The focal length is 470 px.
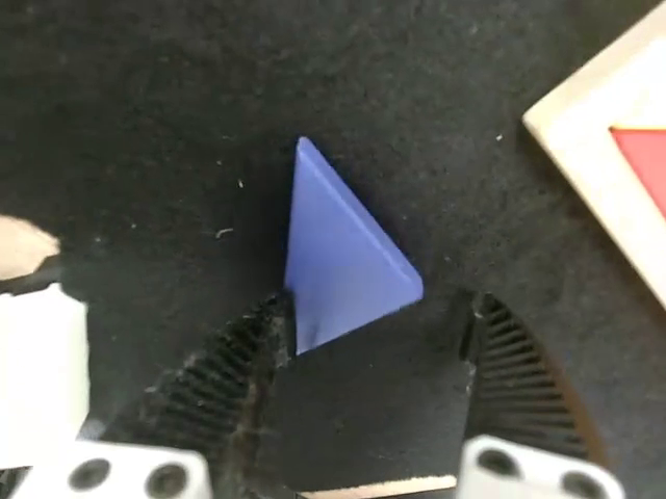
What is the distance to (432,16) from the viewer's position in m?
0.089

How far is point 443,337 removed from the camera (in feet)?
0.451

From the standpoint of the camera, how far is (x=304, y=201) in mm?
103

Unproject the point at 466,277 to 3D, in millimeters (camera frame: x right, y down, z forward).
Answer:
(37, 9, 125)

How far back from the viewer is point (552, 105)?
0.096 m

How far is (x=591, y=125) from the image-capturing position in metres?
0.095

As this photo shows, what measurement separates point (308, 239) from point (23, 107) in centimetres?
6.4

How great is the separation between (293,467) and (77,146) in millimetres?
131

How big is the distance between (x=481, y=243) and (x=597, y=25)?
0.172 feet

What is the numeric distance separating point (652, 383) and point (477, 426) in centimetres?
10.3

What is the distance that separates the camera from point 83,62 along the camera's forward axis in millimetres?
90

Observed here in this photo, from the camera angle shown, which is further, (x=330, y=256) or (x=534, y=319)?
(x=534, y=319)

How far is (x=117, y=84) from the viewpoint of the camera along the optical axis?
0.093 metres

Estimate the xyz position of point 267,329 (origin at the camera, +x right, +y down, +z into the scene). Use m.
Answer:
(-0.014, 0.020, 0.110)

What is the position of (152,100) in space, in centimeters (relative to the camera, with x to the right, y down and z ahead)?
(-3.5, -2.8, 9.5)

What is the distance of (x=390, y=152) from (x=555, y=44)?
0.038 m

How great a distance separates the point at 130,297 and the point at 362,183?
0.223 ft

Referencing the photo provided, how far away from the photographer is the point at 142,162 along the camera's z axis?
10.3cm

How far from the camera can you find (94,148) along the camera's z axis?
10.0 cm

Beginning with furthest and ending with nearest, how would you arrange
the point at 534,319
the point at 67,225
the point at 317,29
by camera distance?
the point at 534,319
the point at 67,225
the point at 317,29

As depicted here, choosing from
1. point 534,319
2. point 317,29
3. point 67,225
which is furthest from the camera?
point 534,319

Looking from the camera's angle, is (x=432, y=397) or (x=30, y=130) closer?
(x=30, y=130)

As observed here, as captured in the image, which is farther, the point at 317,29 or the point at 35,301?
the point at 35,301
